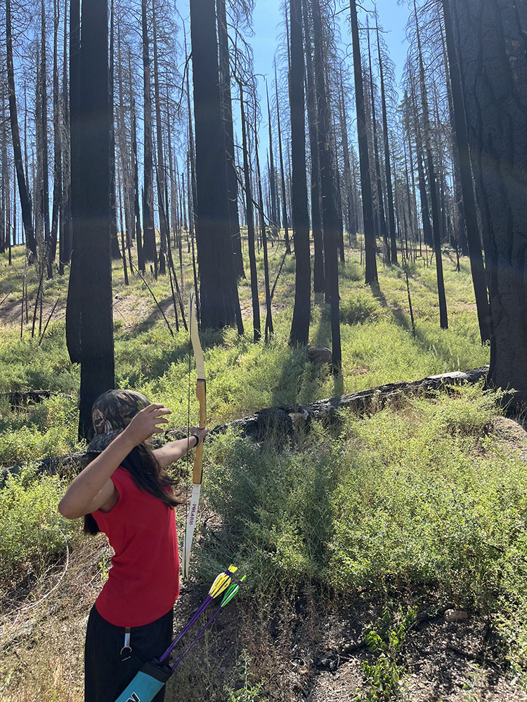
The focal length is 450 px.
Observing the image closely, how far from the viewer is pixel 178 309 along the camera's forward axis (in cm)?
2016

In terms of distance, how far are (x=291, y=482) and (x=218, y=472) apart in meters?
0.68

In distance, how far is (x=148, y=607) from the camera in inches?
77.8

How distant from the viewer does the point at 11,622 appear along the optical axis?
3.20 m

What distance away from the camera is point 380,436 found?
4480 millimetres

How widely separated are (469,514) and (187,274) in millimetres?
24188

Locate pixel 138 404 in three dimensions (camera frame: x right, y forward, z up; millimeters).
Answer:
(-577, 2082, -247)

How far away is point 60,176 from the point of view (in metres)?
19.6

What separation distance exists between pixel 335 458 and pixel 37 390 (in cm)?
702

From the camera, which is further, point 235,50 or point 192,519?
point 235,50

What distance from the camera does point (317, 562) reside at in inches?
119

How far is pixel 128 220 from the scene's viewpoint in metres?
29.8

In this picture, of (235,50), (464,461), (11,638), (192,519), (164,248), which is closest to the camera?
(192,519)

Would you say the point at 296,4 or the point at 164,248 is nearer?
the point at 296,4

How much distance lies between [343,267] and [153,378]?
18.5m

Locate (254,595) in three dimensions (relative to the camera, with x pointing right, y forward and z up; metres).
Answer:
(-0.06, 2.88, -1.56)

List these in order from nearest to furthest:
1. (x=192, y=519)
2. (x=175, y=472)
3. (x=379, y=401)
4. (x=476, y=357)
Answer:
(x=192, y=519), (x=175, y=472), (x=379, y=401), (x=476, y=357)

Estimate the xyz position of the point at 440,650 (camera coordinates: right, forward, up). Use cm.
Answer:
(91, 234, -155)

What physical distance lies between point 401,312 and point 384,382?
10.1m

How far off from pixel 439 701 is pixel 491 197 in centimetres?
515

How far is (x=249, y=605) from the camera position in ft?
9.77

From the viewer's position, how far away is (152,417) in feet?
6.00

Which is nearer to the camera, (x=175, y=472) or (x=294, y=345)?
(x=175, y=472)
